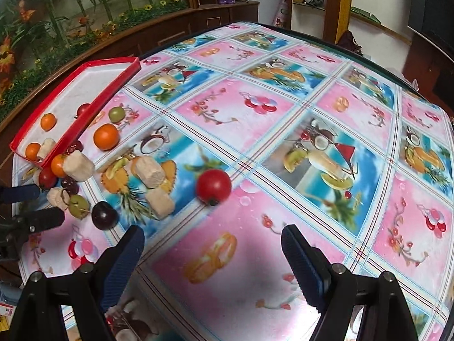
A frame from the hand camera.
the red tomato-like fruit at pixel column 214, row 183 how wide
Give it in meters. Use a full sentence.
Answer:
In reality, the red tomato-like fruit at pixel column 214, row 183 is 0.03 m wide.
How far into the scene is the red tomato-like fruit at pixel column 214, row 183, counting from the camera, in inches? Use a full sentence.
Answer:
From the viewpoint of this photo, the red tomato-like fruit at pixel column 214, row 183 is 6 in away.
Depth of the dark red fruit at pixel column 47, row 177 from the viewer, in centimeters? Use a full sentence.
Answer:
The camera sees the dark red fruit at pixel column 47, row 177 at a depth of 20 cm.
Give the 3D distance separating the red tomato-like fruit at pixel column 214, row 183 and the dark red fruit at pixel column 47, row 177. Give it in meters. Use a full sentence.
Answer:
The distance from the red tomato-like fruit at pixel column 214, row 183 to the dark red fruit at pixel column 47, row 177 is 0.23 m.
